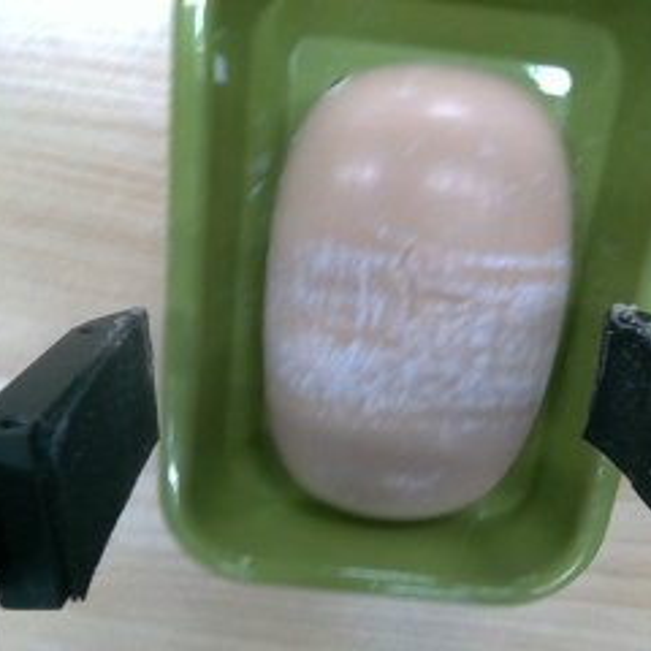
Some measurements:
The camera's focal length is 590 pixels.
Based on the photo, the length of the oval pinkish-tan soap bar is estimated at 9 cm.
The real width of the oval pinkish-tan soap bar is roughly 5 cm.
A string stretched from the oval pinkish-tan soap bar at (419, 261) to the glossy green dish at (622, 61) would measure 6 cm.
